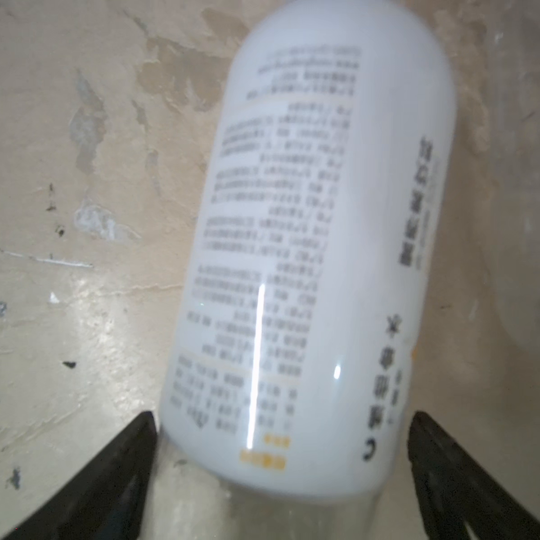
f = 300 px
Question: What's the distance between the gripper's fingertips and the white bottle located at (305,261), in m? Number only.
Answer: 0.057

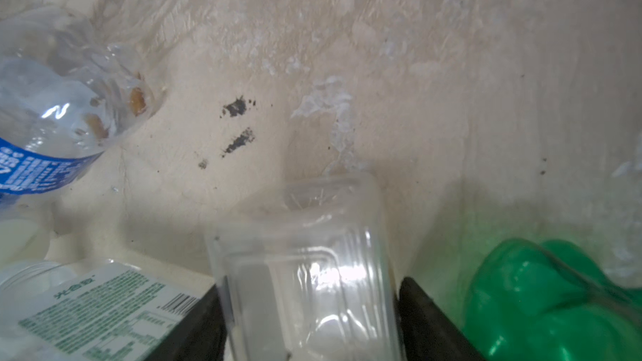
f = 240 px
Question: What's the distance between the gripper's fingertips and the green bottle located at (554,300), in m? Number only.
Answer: 0.075

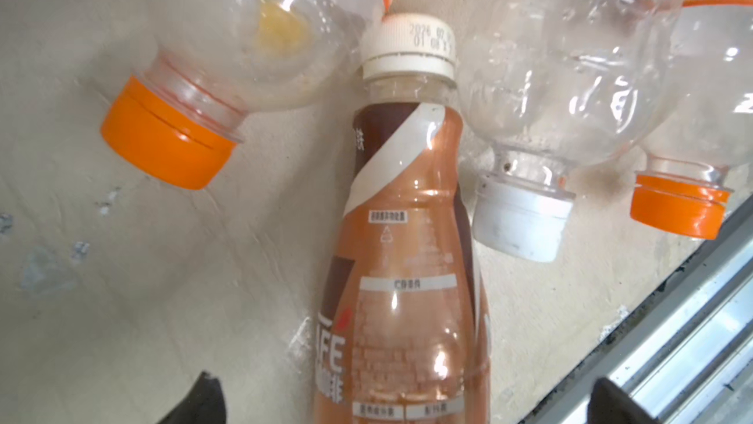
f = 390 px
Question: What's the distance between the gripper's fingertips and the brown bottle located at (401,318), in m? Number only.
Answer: 0.019

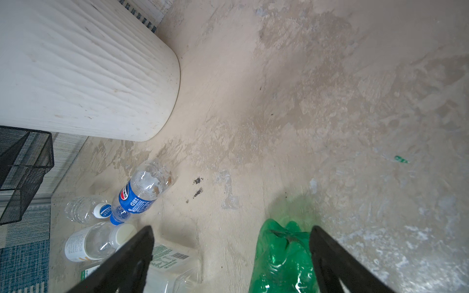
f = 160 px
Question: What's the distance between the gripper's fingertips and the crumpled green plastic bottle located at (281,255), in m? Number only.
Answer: 0.085

